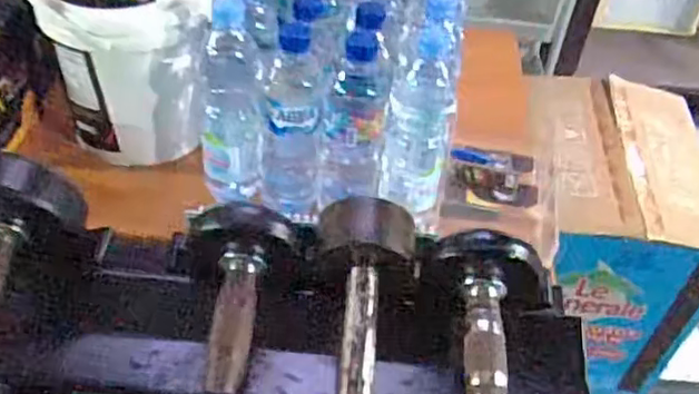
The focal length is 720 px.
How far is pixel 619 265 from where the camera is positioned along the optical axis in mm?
993

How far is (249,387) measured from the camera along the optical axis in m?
0.60

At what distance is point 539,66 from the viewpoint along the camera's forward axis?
2.35 meters

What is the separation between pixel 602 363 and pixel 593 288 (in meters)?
0.18

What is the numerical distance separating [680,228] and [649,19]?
186.6cm

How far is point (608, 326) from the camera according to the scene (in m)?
1.09

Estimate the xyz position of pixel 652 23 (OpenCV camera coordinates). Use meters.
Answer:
(1.094, -0.624, 2.585)

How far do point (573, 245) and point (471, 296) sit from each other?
412 mm

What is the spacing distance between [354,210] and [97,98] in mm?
367

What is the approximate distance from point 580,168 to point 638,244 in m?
0.13

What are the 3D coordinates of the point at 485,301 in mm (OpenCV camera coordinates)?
(118, 90, 622)

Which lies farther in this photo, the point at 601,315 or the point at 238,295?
the point at 601,315

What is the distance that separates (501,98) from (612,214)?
39.9 cm

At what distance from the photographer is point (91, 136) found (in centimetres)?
88.1

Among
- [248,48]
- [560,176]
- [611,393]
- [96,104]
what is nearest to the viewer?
[248,48]

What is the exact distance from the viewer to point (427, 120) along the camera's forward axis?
74.1 cm

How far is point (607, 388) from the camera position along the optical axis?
1157 millimetres

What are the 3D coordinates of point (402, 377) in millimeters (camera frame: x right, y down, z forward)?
(46, 156, 619)

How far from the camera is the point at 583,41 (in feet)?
8.79

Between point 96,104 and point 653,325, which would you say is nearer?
point 96,104

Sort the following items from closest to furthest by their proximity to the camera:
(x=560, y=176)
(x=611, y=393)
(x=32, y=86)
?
(x=32, y=86) → (x=560, y=176) → (x=611, y=393)

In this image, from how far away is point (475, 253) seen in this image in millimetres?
632

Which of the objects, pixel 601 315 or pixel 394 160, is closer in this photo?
pixel 394 160
